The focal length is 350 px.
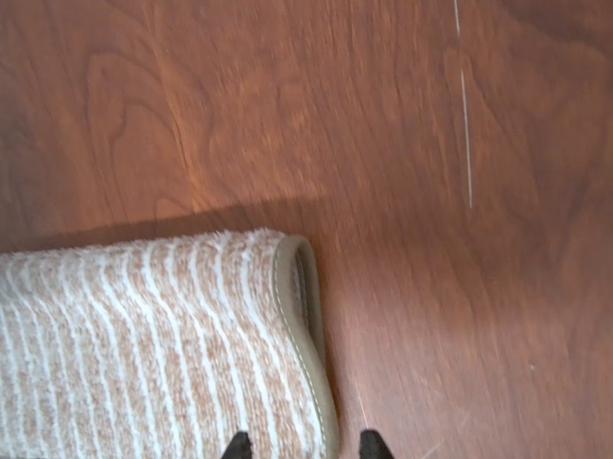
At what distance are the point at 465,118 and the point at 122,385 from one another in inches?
8.01

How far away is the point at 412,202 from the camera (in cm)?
14.1

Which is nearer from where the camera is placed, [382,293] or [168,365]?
[382,293]

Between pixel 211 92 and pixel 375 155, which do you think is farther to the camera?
pixel 211 92

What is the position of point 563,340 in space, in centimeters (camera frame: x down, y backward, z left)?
(3.8, -12.7, -9.5)

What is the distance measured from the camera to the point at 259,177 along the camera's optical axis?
0.160m

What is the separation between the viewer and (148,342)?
0.179m

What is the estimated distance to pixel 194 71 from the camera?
167 millimetres

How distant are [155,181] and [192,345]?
0.078 metres

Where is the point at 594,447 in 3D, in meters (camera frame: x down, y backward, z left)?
(0.076, -0.125, -0.107)

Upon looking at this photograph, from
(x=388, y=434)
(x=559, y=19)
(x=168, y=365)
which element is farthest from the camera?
(x=168, y=365)

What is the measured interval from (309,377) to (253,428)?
40 mm

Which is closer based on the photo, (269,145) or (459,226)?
(459,226)

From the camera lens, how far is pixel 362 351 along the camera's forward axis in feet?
0.493

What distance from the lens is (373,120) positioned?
144mm

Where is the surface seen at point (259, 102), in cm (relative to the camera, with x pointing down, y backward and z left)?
(-5.1, -15.8, 2.1)

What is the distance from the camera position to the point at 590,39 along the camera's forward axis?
0.120 metres

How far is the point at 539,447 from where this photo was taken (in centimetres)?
13.1

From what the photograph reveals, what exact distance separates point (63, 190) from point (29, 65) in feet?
0.211

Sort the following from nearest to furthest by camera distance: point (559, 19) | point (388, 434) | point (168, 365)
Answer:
point (559, 19)
point (388, 434)
point (168, 365)

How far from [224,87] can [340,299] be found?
0.102 meters

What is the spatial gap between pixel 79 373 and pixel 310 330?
0.141 meters

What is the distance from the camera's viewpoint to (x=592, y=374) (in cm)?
12.4
